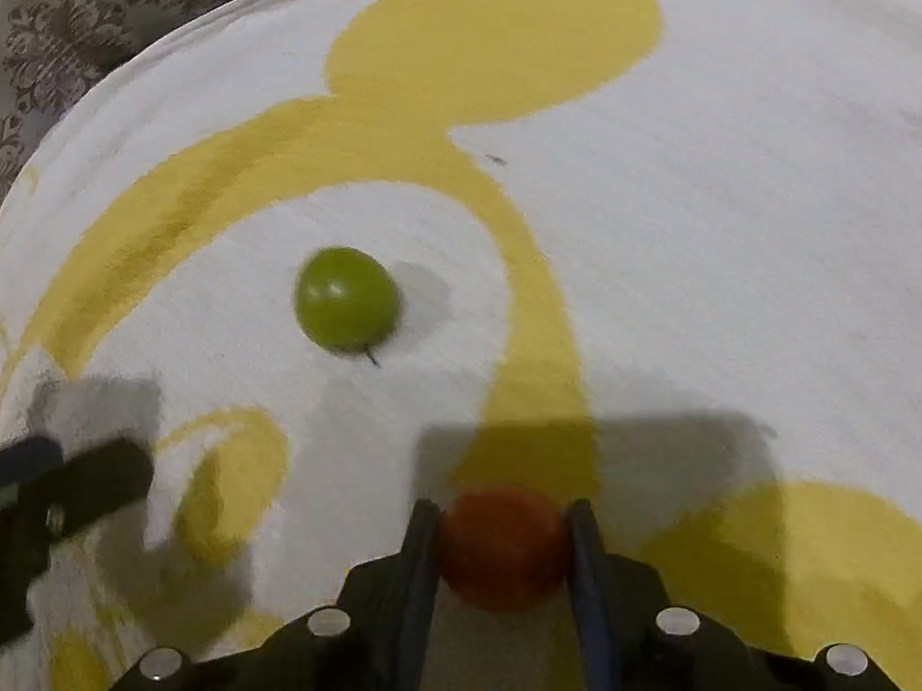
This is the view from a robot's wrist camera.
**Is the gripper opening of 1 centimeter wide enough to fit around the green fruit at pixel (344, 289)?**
No

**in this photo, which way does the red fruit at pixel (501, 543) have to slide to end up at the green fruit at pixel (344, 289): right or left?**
Left

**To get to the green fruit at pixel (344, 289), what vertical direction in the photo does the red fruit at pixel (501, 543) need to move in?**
Up

